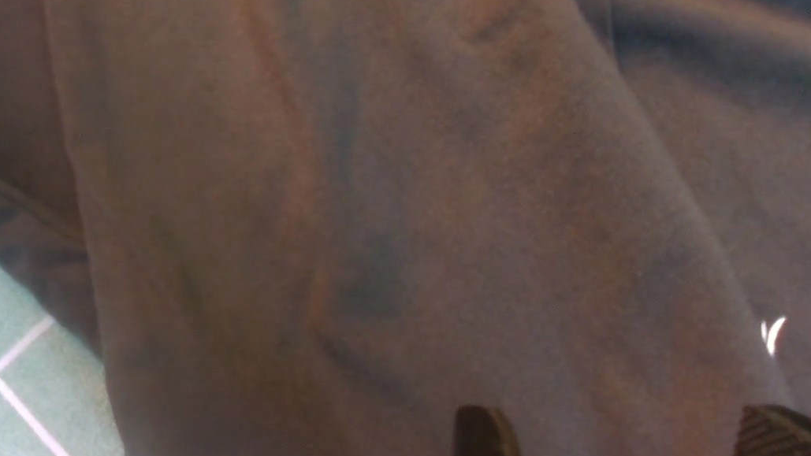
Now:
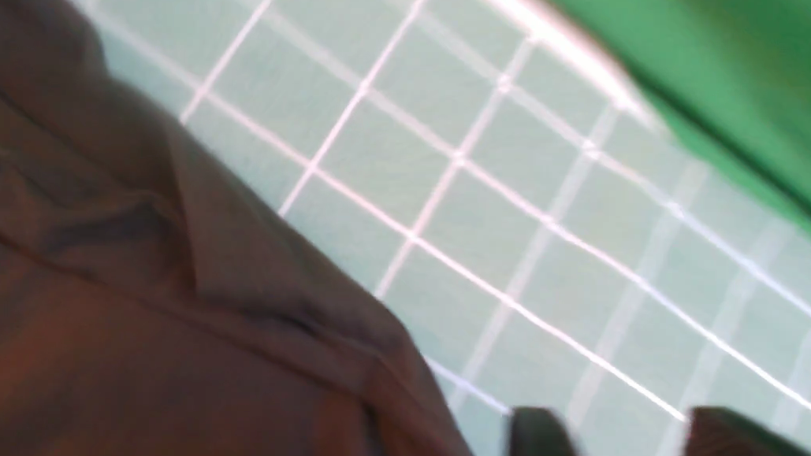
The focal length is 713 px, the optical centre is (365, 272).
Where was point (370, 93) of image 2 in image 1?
out of view
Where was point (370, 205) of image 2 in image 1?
out of view
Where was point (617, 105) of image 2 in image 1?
out of view
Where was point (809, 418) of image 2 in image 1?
out of view
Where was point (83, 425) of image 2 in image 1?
out of view
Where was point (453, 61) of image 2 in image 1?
out of view
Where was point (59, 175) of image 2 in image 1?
out of view
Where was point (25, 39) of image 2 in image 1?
out of view
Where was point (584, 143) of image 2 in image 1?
out of view
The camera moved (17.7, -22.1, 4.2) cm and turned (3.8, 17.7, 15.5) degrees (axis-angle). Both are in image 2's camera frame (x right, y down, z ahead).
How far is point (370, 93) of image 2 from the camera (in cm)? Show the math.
In image 1: out of view, so can't triangulate
Depth ≈ 28.0 cm
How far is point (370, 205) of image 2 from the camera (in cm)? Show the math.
In image 1: out of view, so can't triangulate
Depth ≈ 27.4 cm
